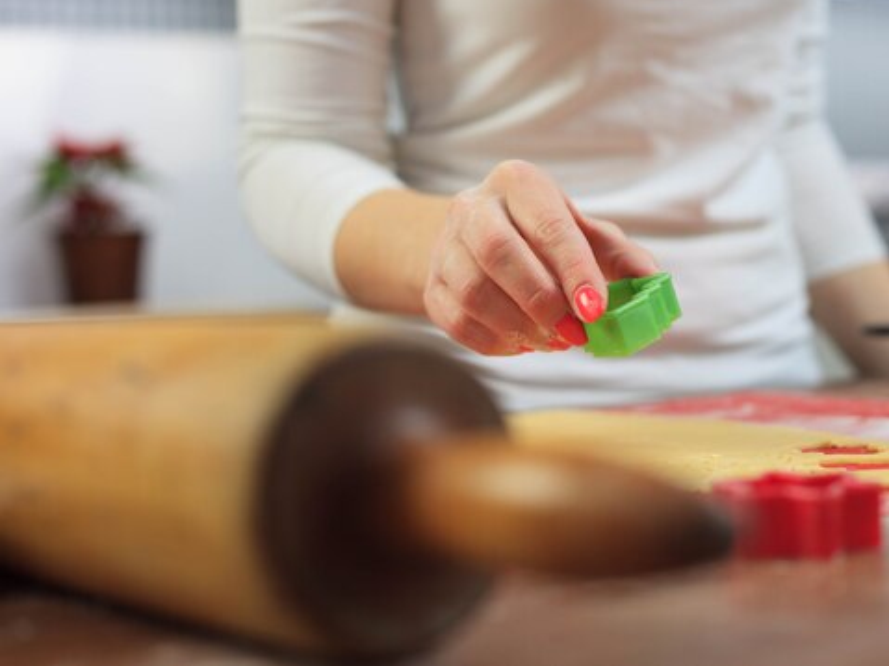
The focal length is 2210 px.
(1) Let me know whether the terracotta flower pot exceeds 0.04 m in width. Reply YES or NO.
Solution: YES
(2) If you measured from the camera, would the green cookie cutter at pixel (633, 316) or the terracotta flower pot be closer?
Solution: the green cookie cutter
